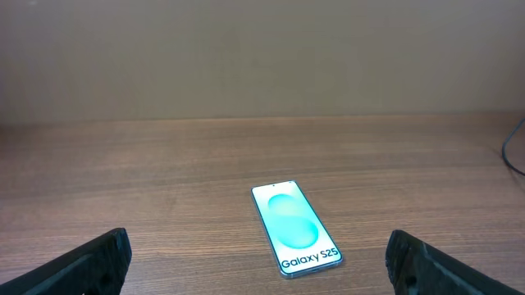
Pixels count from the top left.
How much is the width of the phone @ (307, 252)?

approximately 68 millimeters

